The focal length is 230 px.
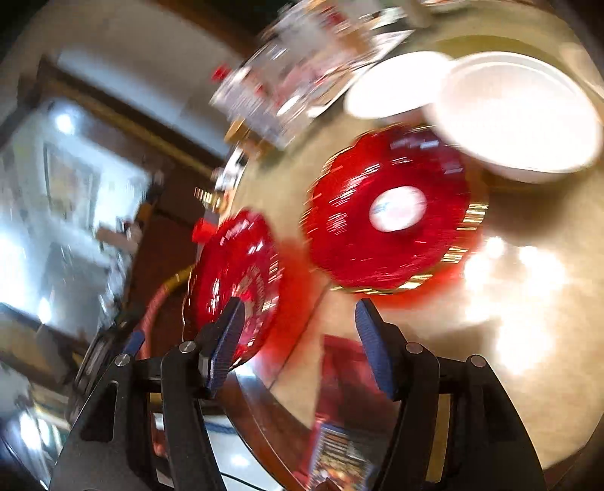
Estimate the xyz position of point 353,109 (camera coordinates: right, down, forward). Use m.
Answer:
(0.057, -0.144, 0.209)

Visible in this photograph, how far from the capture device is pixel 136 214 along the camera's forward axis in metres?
1.051

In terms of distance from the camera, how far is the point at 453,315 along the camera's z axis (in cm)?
14.6

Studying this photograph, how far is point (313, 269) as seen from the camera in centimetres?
26.6

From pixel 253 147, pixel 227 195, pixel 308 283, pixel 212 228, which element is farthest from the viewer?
pixel 227 195

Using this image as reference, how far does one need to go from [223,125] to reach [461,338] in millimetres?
1896

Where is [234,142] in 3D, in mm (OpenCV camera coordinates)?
(-116, -188, 381)

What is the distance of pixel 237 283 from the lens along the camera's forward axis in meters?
0.298

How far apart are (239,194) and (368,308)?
17.54 inches

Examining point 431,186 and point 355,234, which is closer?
point 431,186

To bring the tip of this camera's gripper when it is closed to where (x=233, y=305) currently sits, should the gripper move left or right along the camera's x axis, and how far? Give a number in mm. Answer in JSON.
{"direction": "left", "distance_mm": 33}

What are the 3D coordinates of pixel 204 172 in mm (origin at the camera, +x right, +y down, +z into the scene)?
(-672, -527, 1493)

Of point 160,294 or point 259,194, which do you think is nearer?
point 259,194

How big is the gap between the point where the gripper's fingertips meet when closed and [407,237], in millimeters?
99

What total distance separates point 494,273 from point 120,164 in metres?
1.727

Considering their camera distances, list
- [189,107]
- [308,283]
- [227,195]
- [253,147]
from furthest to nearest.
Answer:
[189,107], [227,195], [253,147], [308,283]

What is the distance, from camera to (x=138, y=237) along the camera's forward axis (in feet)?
3.295

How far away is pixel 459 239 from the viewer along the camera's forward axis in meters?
0.114

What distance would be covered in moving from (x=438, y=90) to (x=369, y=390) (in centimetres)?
24.7

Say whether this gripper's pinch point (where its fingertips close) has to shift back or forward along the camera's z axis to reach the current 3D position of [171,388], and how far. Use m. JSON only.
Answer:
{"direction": "back", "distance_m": 0.075}

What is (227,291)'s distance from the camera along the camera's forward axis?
0.996 feet

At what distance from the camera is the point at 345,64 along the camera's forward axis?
36.9cm

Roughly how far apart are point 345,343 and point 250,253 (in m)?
0.166

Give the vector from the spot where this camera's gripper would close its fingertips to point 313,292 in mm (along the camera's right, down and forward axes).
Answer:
(15, 14, 124)

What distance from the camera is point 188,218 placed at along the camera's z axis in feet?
4.104

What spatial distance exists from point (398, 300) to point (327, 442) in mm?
140

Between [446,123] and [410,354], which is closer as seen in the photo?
[410,354]
